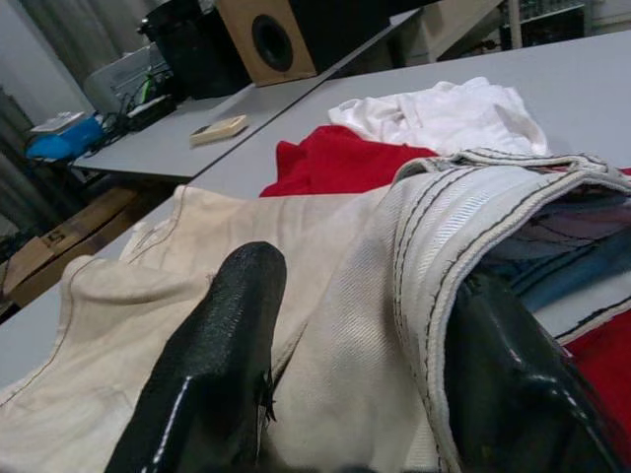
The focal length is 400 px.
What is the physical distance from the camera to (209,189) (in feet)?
1.681

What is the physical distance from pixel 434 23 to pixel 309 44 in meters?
0.367

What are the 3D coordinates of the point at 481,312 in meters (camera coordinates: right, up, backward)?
(0.026, -0.012, -0.063)

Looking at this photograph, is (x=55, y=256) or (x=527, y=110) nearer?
(x=527, y=110)

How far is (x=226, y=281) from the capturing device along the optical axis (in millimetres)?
79

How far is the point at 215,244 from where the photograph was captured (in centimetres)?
34.4

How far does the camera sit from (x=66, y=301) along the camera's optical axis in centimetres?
32.3

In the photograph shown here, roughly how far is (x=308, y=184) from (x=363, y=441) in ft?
0.914

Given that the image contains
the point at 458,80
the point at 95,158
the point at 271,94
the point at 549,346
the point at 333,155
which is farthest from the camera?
the point at 95,158

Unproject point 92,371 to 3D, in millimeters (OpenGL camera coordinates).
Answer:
(-143, -84, -253)

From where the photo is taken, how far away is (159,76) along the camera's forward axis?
45.07 inches

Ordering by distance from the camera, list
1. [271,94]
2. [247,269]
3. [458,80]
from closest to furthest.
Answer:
[247,269]
[458,80]
[271,94]

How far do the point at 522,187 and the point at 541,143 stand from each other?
0.257 metres

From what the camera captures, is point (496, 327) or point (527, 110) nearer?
point (496, 327)

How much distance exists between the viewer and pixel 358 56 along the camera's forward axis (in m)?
0.785

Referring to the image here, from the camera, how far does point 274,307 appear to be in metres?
0.083

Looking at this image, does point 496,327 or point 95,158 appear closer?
point 496,327

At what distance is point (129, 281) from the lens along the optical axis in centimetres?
32.3

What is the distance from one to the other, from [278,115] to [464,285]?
0.643 meters

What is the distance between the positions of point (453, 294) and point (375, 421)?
0.144ft

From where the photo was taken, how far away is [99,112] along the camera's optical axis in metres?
1.203

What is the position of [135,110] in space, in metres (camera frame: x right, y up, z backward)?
(-0.495, 0.346, -1.082)

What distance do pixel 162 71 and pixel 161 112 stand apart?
0.159 meters
